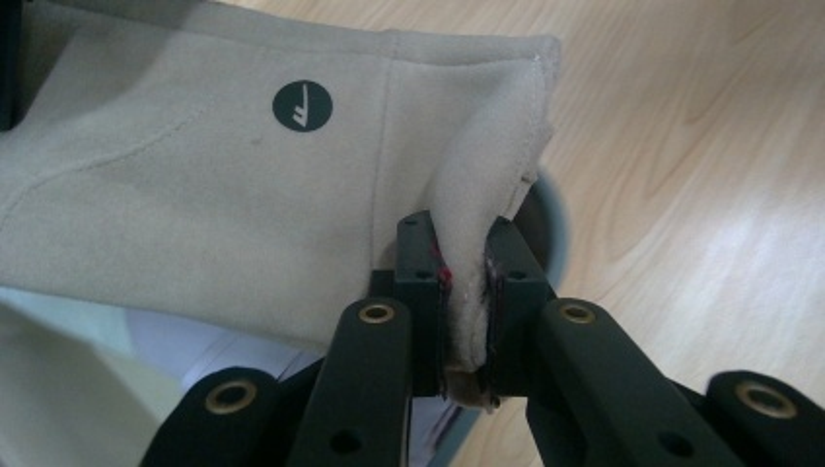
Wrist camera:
Input: Could you estimate how far the round black logo is from the camera? Tell me briefly.
Output: Relative to the camera, the round black logo sits at a depth of 14.3 cm.
Input: Please check if the round black logo's width goes beyond 0.9 cm. True or false?
Output: True
